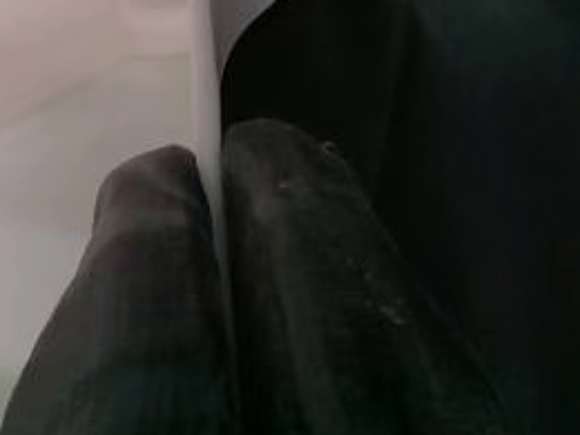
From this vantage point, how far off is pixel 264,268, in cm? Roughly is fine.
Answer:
Depth: 7 cm.
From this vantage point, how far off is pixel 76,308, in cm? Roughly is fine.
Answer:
Depth: 7 cm.
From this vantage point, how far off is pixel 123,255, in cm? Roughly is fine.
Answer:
Depth: 7 cm.
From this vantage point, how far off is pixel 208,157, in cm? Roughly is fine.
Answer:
Depth: 9 cm.
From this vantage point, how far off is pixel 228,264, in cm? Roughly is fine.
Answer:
Depth: 8 cm.
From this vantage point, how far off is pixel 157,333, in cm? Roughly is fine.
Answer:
Depth: 6 cm.
